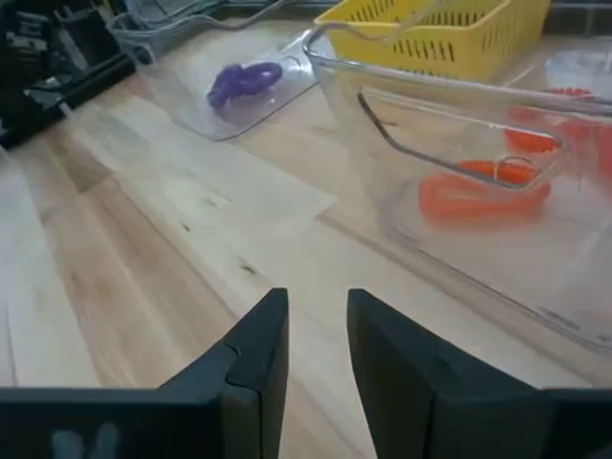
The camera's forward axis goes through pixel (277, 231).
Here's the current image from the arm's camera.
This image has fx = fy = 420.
Question: Using the camera axes x right, y down, z forward, what are the x, y, z coordinates of the purple spring keychain in cm?
Answer: [-3.7, -15.2, 41.7]

